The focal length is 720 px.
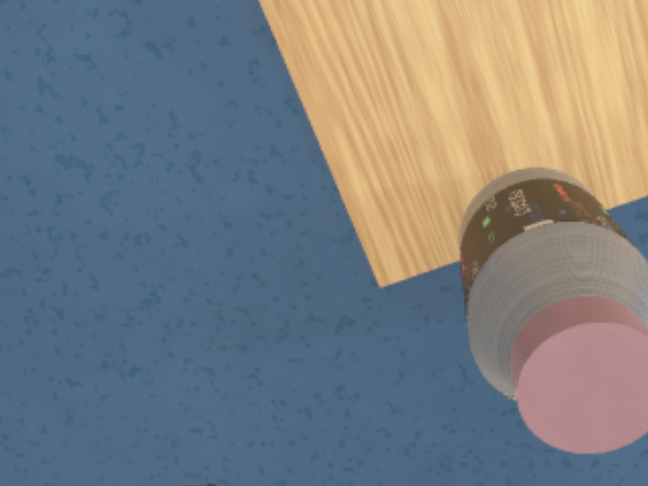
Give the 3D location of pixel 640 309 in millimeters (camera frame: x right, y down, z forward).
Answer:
(67, 14, 146)

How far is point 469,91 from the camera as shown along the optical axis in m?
0.215

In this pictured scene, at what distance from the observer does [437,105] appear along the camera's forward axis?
0.217m

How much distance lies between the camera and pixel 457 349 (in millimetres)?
243

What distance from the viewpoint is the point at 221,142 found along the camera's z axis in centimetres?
23.1

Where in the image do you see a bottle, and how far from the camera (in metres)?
(564, 311), 0.139 metres

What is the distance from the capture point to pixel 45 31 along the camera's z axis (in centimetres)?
22.8

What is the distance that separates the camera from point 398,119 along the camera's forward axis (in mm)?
220

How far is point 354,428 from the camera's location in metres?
0.258

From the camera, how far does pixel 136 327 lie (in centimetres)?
25.7

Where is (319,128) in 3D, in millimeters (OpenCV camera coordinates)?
(-1, -34, 224)
